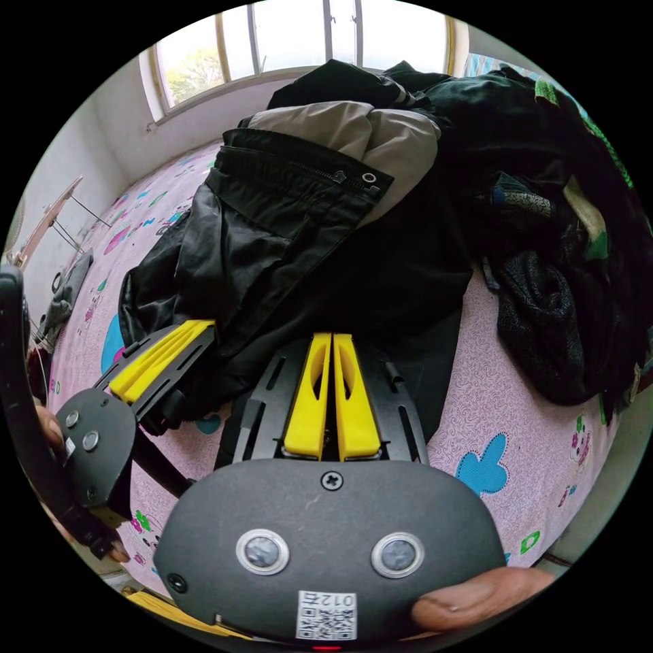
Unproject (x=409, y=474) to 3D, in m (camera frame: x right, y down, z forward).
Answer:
(0.023, 0.041, 0.043)

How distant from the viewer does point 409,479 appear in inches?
1.64

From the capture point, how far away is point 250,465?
4.4 cm

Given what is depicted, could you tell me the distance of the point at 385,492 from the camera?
0.129 feet

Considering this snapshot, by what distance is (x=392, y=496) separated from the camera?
0.039 m

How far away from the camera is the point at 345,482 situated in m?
0.042

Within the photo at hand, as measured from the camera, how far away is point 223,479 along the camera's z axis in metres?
0.039

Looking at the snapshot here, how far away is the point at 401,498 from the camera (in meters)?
0.038

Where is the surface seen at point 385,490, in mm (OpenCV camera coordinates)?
(16, 42, 40)

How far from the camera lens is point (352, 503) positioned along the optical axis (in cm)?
3.8

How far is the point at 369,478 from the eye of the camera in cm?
4.3
